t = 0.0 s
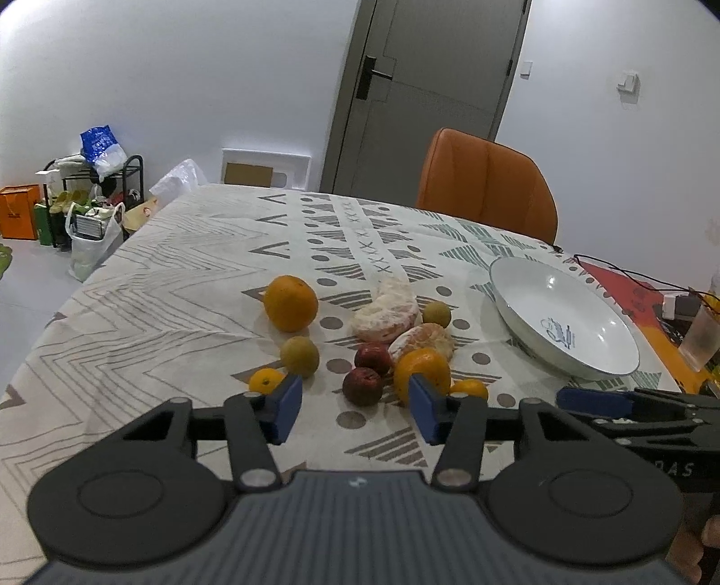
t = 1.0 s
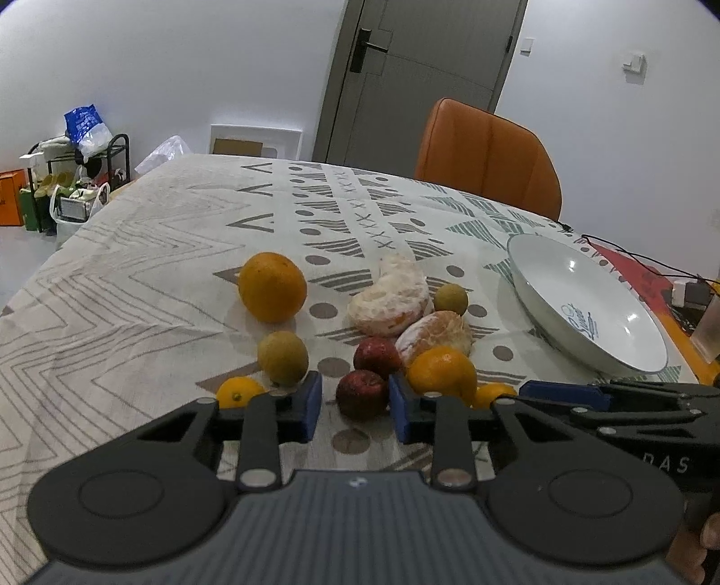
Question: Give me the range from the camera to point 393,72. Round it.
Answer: 134 cm

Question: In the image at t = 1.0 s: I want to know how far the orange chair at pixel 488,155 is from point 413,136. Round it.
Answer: 93 cm

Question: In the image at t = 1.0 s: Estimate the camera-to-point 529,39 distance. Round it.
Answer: 113 cm

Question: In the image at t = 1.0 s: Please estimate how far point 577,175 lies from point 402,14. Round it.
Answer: 109 cm

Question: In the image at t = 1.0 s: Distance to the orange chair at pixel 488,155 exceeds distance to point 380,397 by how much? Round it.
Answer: 61 cm

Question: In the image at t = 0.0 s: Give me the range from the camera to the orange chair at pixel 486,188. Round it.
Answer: 84 cm

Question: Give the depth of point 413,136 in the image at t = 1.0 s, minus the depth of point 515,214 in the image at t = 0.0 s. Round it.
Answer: 70 cm

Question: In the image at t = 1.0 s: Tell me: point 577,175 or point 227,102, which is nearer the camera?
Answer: Point 577,175

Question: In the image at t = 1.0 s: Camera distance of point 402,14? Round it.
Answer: 114 cm

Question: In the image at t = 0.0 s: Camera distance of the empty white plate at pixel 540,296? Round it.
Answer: 38 cm

